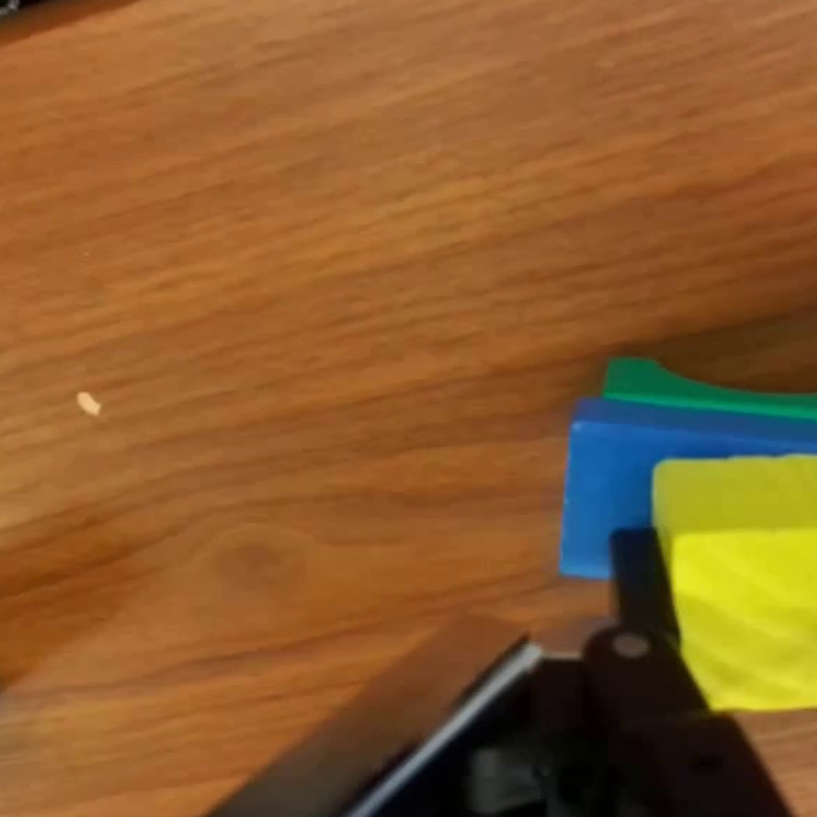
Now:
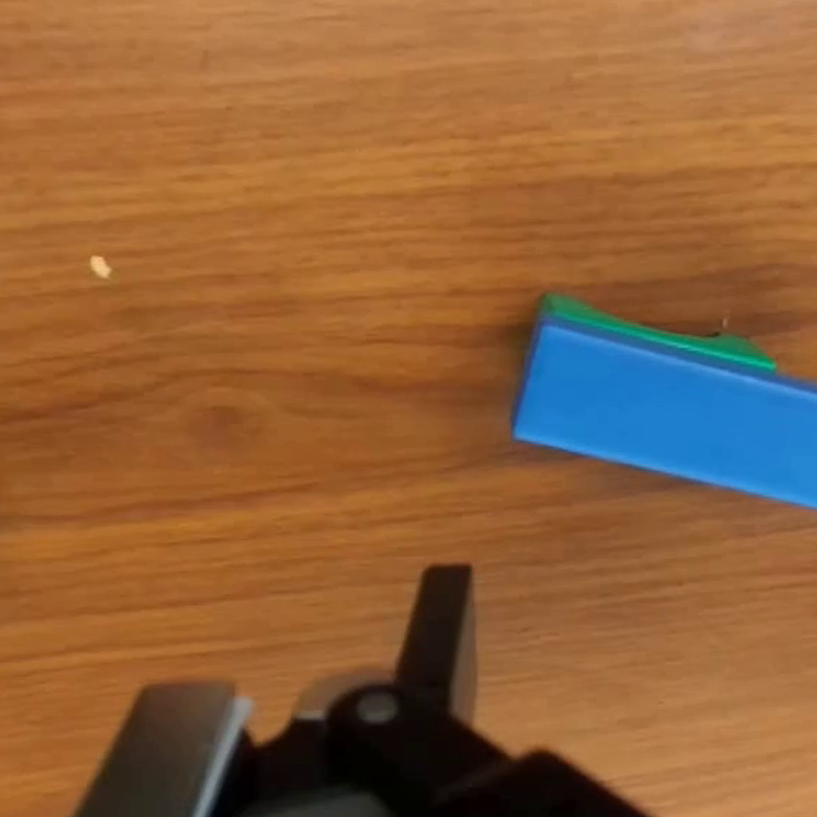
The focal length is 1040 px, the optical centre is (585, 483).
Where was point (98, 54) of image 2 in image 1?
[35, 158]
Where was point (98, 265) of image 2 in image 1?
[86, 402]
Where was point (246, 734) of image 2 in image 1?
on the gripper
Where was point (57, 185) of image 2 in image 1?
[25, 318]
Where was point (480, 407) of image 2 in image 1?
[553, 513]
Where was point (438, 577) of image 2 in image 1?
on the gripper
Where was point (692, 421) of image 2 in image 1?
hidden
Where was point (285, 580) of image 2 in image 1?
hidden
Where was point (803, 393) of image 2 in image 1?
out of view
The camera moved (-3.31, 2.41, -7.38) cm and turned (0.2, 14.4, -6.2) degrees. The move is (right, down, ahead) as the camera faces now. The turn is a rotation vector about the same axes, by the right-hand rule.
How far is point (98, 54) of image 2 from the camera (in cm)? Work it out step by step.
In image 1: (35, 158)
Lens distortion: small
With the camera's turn undone = (35, 158) rotated by (-0.2, -14.4, 6.2) degrees = (-309, 17)
Disparity in x = -309 - 98 = -407 px
Pixels from centre = -309 - 585 = -894 px
Depth = (focal length * move right - pixels from centre * move ahead) / disparity = (1040 * (-3.31) - (-894) * (-7.38)) / (-407) = (-3442.4 - 6597.72) / (-407) = -10040.12 / (-407) = 24.7 cm
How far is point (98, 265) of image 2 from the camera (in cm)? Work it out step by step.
In image 1: (86, 402)
Lens distortion: small
With the camera's turn undone = (86, 402) rotated by (-0.2, -14.4, 6.2) degrees = (-273, 313)
Disparity in x = -273 - 98 = -371 px
Pixels from centre = -273 - 585 = -858 px
Depth = (focal length * move right - pixels from centre * move ahead) / disparity = (1040 * (-3.31) - (-858) * (-7.38)) / (-371) = (-3442.4 - 6332.04) / (-371) = -9774.44 / (-371) = 26.3 cm
